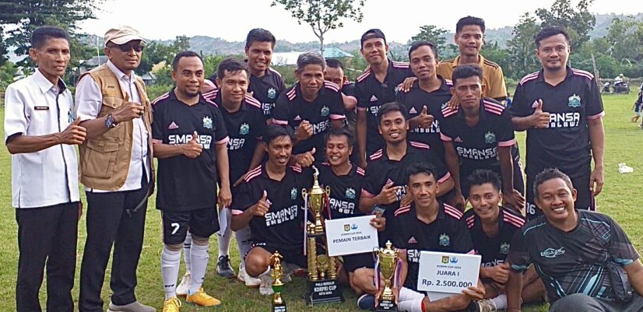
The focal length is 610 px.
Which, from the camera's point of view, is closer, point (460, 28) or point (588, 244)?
point (588, 244)

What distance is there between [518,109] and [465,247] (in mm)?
1254

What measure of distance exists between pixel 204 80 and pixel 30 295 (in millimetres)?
2106

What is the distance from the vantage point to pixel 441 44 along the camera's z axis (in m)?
46.4

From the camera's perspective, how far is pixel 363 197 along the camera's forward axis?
5127 mm

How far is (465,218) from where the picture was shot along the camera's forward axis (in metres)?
4.73

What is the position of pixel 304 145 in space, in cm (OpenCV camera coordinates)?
(-15, -10, 565)

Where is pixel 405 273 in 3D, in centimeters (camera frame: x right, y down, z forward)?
(65, 91, 472)

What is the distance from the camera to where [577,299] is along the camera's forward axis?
386 centimetres

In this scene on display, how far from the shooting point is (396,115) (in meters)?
4.95

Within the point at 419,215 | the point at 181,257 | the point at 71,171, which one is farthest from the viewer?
the point at 181,257

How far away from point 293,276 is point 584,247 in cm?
268

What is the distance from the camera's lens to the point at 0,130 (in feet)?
69.1

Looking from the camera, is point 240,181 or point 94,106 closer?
point 94,106

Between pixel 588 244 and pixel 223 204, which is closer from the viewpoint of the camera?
pixel 588 244

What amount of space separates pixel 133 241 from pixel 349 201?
181 cm

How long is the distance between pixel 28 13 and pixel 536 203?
44.8 metres

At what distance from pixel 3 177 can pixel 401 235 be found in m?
9.25

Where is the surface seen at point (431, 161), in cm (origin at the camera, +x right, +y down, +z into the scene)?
(92, 5, 507)

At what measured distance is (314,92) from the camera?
5457mm

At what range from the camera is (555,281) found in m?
4.14

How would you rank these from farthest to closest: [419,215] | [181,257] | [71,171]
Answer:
[181,257]
[419,215]
[71,171]

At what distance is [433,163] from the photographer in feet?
16.7
